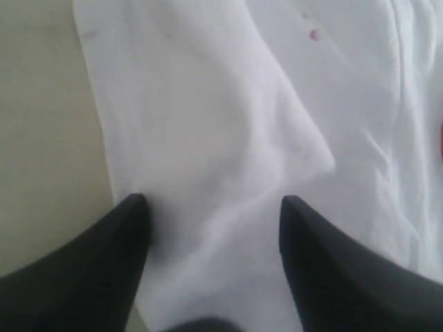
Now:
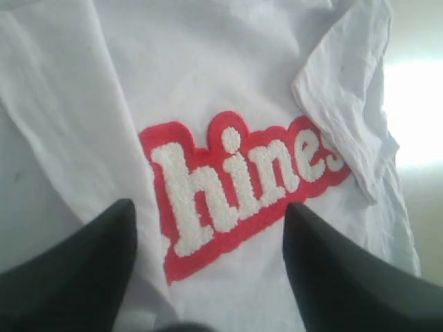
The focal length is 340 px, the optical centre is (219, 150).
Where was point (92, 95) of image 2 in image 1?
out of view
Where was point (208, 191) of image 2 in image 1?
out of view
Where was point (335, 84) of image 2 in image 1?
out of view
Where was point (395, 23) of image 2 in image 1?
out of view
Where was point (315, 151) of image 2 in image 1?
out of view
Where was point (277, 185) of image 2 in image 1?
out of view
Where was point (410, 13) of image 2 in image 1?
out of view
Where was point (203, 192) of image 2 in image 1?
out of view
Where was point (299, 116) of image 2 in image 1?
out of view
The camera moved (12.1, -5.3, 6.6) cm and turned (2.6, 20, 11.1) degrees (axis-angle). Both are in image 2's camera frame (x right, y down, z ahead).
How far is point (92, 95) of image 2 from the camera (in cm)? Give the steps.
Match in image 1: out of view, so can't triangulate
Estimated depth: about 16.8 cm
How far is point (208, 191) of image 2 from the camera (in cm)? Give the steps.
Match in image 1: out of view, so can't triangulate
Estimated depth: about 20.8 cm
